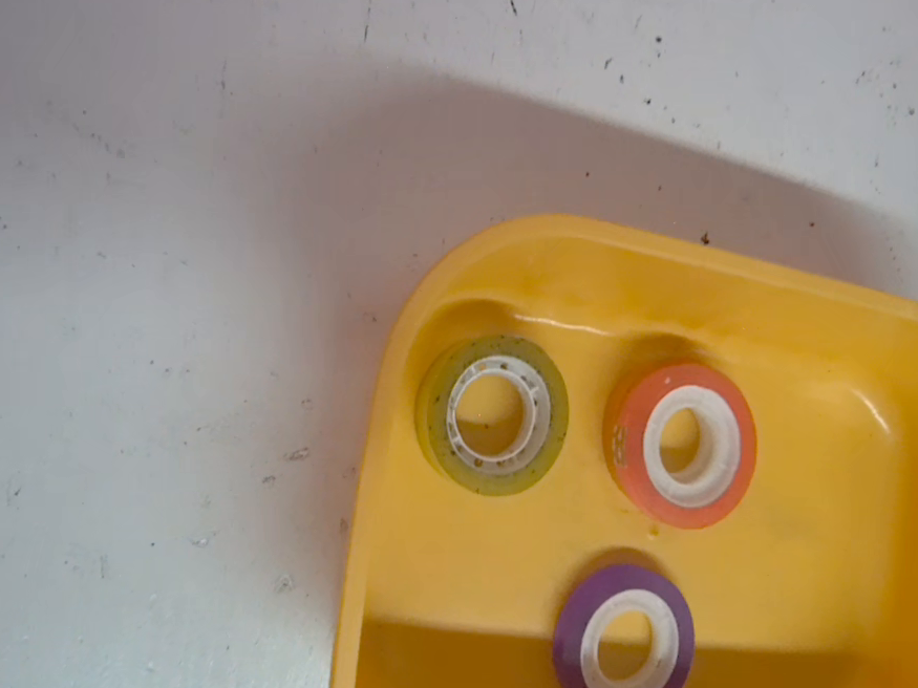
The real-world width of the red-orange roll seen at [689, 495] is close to 5.6 centimetres.
